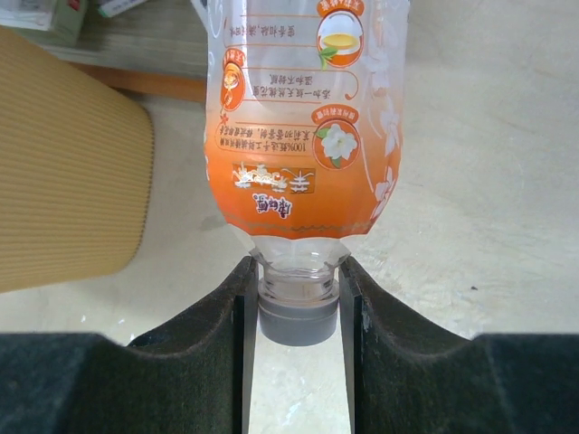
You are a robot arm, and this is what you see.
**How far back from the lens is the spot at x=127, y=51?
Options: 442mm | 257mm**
442mm

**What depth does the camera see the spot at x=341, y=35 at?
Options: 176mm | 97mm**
97mm

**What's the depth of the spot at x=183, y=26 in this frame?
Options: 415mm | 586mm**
415mm

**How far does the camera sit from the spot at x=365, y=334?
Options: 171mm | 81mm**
81mm

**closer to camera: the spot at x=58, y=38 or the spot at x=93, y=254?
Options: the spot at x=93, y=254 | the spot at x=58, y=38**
the spot at x=93, y=254

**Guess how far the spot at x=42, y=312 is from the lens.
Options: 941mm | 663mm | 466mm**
466mm

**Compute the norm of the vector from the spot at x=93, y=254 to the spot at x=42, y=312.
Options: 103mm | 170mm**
170mm

